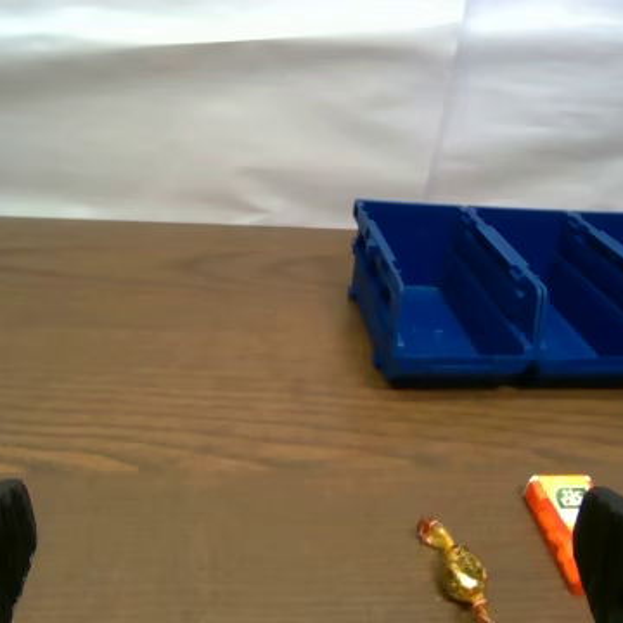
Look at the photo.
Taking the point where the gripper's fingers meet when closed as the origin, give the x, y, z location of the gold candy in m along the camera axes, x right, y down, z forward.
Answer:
[0.081, 0.089, 0.165]
